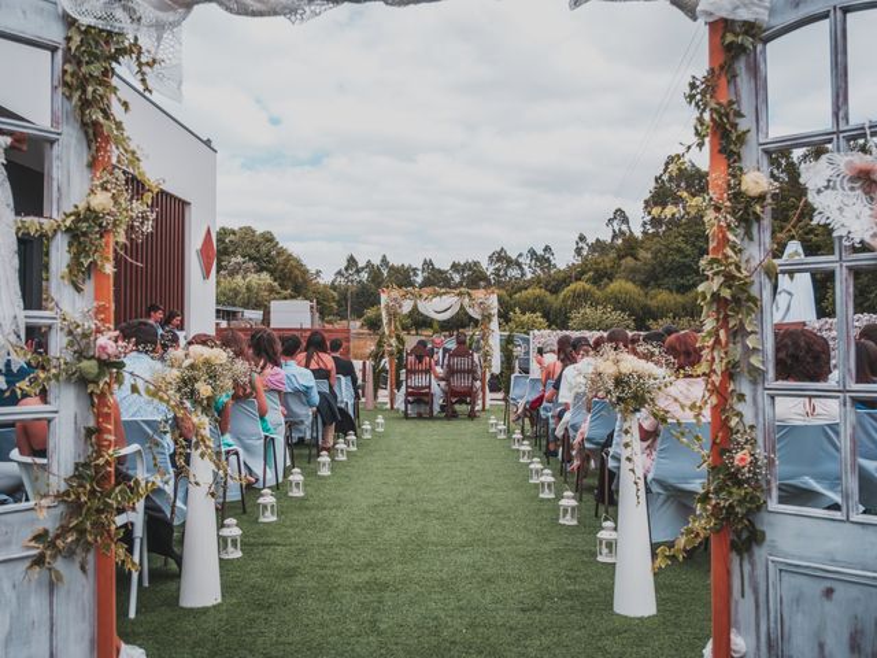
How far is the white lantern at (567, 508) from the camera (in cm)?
542.6
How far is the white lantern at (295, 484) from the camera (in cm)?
638.7
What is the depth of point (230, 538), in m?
4.570
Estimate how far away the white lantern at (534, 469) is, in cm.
703.9
